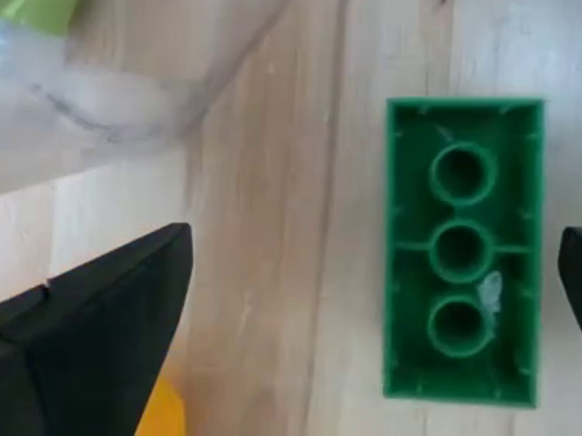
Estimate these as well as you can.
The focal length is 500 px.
To grasp the green three-stud brick @ <465, 251>, the jaws have to slide right.
